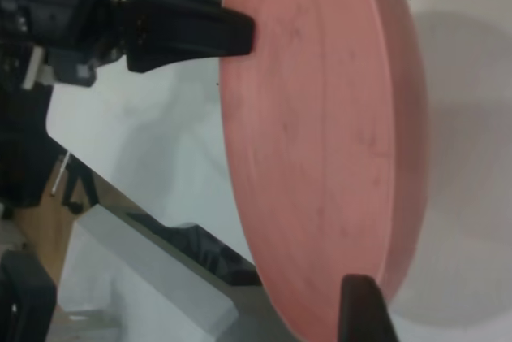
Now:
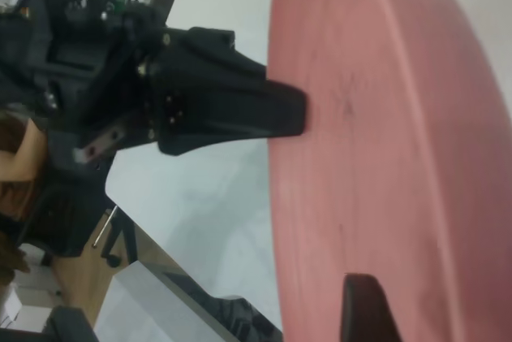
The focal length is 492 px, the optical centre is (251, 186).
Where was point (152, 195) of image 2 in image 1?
[96, 132]
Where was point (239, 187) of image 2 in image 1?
[184, 113]
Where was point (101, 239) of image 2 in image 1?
[59, 187]
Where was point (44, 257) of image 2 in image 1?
[4, 211]
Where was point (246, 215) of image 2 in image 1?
[193, 142]
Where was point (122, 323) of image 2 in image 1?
[89, 266]
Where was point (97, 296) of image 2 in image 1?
[63, 244]
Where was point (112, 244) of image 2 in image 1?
[71, 191]
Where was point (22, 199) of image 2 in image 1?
out of view
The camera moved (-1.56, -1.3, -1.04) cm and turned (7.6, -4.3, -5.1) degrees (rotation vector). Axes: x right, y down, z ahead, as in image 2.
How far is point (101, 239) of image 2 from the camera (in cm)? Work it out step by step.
In image 1: (59, 187)
Lens distortion: small
Without the rotation = (59, 187) rotated by (-7.6, 4.3, 5.1) degrees = (97, 237)
Shift in x = 97 - 101 = -4 px, too small to triangulate
Depth ≈ 271.4 cm
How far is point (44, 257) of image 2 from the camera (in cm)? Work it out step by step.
In image 1: (4, 211)
Lens distortion: small
Without the rotation = (4, 211) rotated by (-7.6, 4.3, 5.1) degrees = (42, 255)
Shift in x = 42 - 44 = -2 px, too small to triangulate
Depth ≈ 345.9 cm
